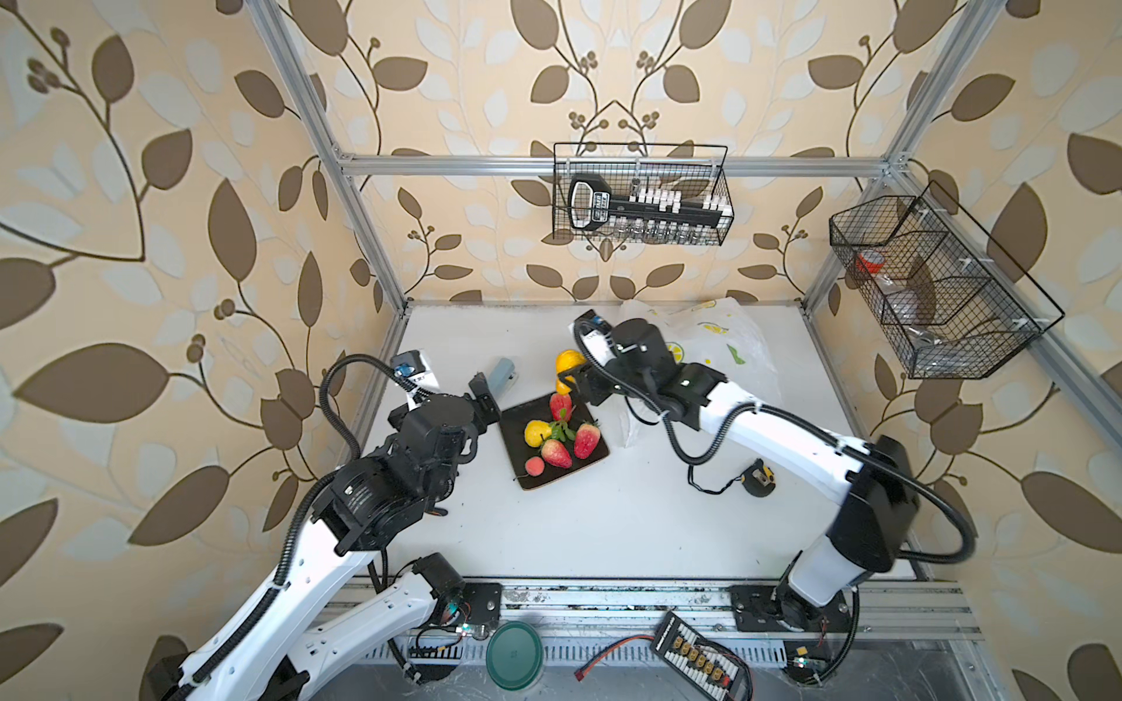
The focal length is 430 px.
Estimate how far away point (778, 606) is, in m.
0.731
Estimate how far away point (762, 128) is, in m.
0.886
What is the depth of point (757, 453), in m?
0.529
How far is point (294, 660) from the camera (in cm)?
48.1
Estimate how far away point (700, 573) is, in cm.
78.9
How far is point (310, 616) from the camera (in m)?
0.412
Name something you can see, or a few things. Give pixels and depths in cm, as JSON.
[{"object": "pink fake peach", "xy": [535, 465], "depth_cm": 88.6}, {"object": "green round lid", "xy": [515, 655], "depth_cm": 62.5}, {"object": "red black cable", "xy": [608, 650], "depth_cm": 71.6}, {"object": "black tool set in basket", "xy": [592, 206], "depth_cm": 86.1}, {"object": "red cap plastic bottle", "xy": [897, 297], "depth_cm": 71.3}, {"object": "black connector board", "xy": [693, 655], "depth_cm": 69.5}]
